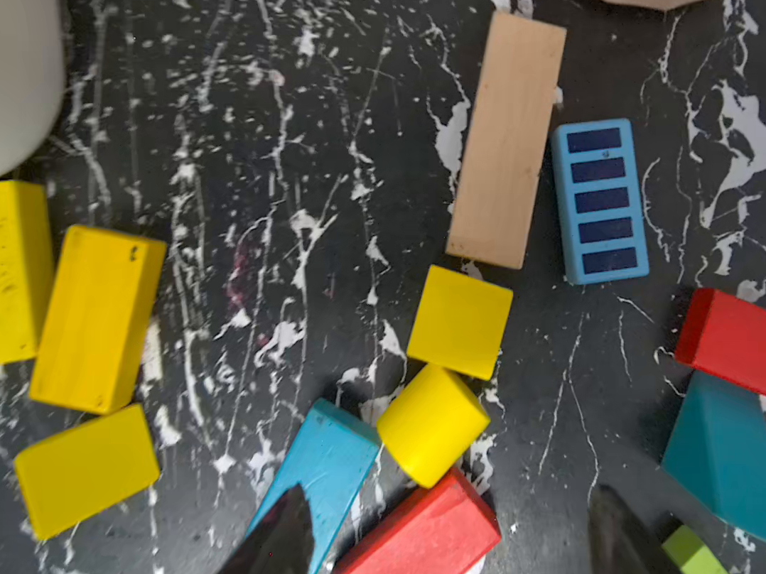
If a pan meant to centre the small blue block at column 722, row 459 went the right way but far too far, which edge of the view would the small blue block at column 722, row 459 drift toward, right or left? Left
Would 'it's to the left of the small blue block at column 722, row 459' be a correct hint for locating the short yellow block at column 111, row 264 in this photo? Yes
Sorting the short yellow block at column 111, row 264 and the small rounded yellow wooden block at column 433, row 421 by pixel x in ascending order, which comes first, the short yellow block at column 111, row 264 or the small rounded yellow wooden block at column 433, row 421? The short yellow block
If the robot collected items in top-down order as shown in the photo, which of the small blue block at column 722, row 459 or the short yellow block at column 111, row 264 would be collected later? The small blue block
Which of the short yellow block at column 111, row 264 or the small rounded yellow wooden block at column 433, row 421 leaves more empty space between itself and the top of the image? The small rounded yellow wooden block
